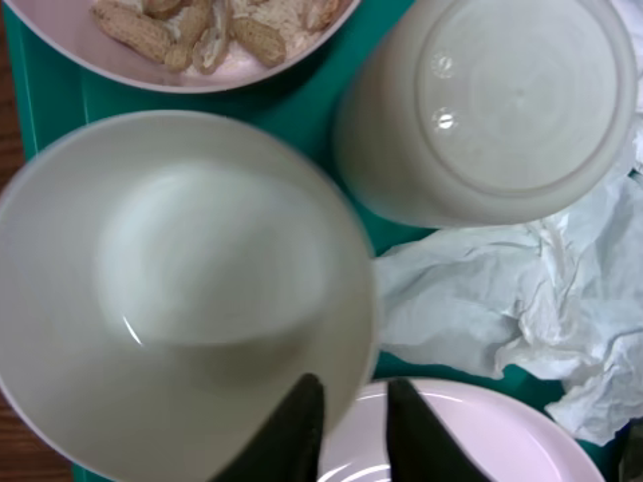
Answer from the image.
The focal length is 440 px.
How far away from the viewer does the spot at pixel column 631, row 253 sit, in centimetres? around 16.0 cm
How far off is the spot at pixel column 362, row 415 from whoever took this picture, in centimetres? around 18.1 cm
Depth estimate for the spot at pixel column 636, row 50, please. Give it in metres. around 0.146 m
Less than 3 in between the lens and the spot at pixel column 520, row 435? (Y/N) N
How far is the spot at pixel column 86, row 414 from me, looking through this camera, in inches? around 6.1 in
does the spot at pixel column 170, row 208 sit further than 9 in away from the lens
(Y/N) N
